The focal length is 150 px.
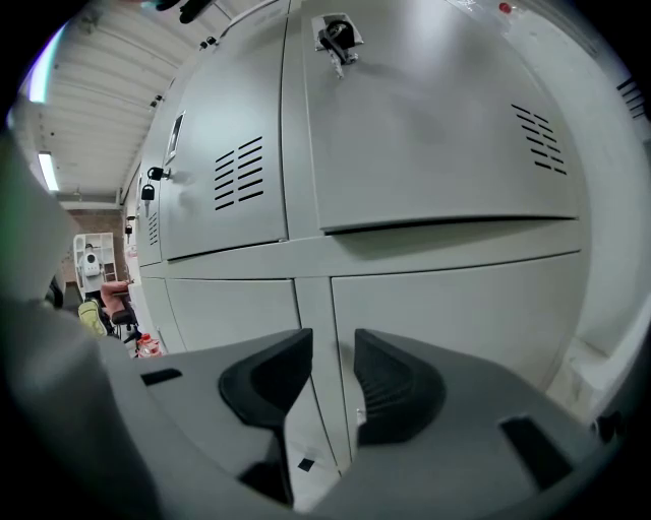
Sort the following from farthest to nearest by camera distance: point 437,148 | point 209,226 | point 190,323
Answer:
point 190,323 → point 209,226 → point 437,148

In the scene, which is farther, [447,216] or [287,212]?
[287,212]

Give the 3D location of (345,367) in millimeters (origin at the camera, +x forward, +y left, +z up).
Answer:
(121, -15, -100)

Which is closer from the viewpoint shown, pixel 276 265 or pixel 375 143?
pixel 375 143

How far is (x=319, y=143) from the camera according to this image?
0.083 metres

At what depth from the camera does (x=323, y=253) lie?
0.109m

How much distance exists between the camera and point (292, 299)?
0.122 metres

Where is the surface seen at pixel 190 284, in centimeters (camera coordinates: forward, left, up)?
(16.7, 18.8, -3.9)

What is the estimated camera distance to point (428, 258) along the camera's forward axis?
0.288 ft

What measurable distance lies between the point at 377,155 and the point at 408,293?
3.48 inches

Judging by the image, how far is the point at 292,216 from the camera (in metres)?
0.113

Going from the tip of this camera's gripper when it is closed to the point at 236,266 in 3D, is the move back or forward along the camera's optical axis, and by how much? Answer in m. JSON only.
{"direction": "forward", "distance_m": 0.029}

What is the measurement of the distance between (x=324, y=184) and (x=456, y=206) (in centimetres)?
7.8

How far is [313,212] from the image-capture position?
108mm

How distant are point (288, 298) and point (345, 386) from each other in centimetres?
10.4

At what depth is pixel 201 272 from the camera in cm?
15.4

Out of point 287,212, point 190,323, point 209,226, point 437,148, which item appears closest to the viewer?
point 437,148

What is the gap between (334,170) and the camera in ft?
0.275

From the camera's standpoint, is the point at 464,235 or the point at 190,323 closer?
the point at 464,235

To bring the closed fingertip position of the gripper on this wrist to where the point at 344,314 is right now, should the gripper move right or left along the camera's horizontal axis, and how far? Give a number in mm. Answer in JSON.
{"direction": "right", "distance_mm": 19}

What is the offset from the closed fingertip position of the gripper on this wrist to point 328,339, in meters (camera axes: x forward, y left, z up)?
(0.011, -0.007, -0.016)

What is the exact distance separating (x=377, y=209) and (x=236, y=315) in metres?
0.168

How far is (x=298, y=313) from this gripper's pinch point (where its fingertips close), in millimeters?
24

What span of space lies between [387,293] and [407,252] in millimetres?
31

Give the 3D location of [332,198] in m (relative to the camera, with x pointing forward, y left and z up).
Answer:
(0.086, -0.002, 0.034)

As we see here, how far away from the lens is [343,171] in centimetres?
8.3

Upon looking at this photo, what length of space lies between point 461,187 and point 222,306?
0.775 ft
